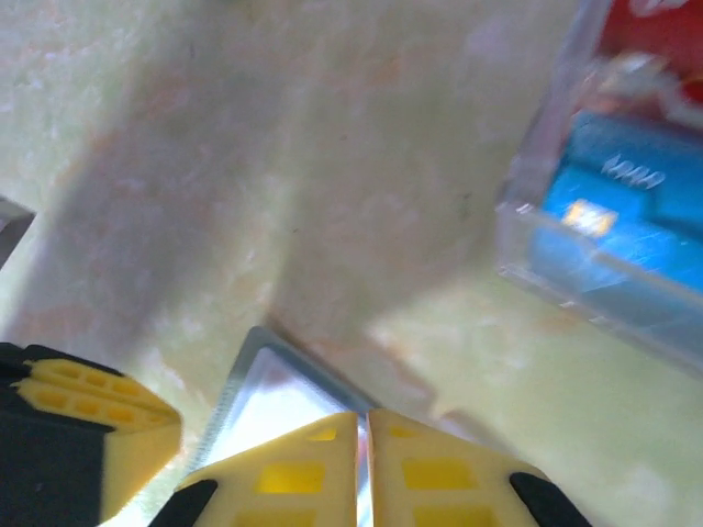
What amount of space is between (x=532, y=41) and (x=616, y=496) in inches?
6.22

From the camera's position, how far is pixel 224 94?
0.23 meters

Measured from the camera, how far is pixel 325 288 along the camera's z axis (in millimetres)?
190

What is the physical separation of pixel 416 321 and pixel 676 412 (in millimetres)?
86

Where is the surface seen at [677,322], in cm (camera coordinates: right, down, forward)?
(9.0, 1.6, 11.8)

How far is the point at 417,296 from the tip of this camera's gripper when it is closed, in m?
0.08

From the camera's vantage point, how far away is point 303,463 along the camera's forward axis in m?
0.07

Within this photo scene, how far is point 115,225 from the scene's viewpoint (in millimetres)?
268

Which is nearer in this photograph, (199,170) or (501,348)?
(501,348)

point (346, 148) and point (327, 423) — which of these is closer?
point (327, 423)

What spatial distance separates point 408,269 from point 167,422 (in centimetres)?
11.8

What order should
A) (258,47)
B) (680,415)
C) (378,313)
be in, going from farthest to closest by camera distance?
(258,47) > (378,313) > (680,415)

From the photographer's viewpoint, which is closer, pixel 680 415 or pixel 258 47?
pixel 680 415

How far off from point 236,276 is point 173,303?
0.160ft

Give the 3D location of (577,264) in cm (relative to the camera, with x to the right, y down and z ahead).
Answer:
(6.7, 0.0, 12.8)

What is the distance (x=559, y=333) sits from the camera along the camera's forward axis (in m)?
0.14

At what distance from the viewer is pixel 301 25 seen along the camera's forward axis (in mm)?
210

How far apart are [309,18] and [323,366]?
0.17m

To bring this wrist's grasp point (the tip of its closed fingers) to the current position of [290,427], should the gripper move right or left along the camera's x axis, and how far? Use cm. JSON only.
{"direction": "left", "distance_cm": 2.9}

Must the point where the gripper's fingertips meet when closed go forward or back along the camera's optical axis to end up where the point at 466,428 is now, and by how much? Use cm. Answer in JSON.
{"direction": "forward", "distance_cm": 6.3}

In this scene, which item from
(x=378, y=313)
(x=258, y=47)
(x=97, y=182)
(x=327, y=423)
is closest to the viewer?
(x=327, y=423)

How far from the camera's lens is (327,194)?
0.635ft

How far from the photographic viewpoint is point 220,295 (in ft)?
0.72

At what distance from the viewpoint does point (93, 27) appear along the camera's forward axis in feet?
0.99

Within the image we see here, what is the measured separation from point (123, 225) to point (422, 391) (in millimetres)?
210

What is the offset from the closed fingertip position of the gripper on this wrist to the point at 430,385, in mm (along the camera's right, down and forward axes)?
(27, 10, 71)

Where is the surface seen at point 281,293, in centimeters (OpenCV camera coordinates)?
(-3.4, 1.4, 20.1)
